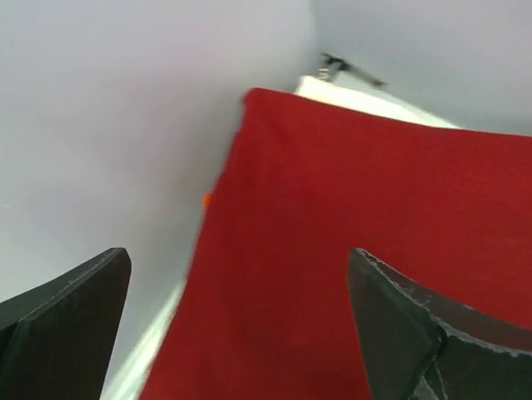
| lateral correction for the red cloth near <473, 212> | Right. |
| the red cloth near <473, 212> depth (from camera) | 211 mm. |
